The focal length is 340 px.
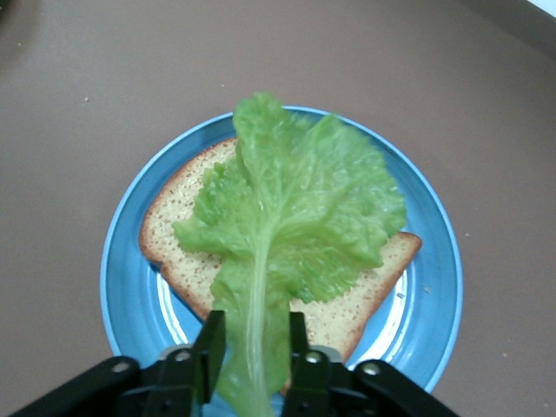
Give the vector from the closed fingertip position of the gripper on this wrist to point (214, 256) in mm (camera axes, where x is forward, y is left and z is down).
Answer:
(20, 25, -34)

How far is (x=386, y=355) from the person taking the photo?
187 mm

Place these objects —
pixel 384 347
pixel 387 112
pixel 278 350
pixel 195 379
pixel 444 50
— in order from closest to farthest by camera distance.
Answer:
pixel 195 379 < pixel 278 350 < pixel 384 347 < pixel 387 112 < pixel 444 50

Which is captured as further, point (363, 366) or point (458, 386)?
point (458, 386)

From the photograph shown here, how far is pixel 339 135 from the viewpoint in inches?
8.03

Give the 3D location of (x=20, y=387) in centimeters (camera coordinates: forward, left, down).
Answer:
(18.0, 14.0, 9.6)

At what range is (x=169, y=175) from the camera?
0.21 meters

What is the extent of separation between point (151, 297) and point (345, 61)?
0.23 metres

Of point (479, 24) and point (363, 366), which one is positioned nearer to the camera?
point (363, 366)

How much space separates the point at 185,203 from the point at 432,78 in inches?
8.69

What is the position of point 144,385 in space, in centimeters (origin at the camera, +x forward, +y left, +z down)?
(11.0, 4.5, 5.8)

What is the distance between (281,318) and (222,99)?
0.571 ft

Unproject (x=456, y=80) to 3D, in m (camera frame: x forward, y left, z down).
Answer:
(0.273, -0.144, -0.106)

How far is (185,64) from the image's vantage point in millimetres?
265

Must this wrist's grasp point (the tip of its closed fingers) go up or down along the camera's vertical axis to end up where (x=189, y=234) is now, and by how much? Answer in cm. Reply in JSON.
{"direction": "up", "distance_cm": 4.7}

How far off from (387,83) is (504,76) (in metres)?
0.10

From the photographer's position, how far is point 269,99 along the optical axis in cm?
20.3

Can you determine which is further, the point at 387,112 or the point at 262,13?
the point at 262,13

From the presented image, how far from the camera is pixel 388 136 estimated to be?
0.25 m

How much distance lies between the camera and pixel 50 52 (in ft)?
0.86

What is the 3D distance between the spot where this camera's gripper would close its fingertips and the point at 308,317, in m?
0.03

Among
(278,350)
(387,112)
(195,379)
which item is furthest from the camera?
(387,112)

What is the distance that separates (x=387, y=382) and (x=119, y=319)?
138 millimetres

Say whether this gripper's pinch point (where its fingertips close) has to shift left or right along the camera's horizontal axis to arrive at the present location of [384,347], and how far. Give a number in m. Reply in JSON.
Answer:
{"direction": "right", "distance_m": 0.070}

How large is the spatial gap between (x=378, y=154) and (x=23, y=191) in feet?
0.76

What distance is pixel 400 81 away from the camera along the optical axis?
0.885ft

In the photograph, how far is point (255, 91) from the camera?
0.26 meters
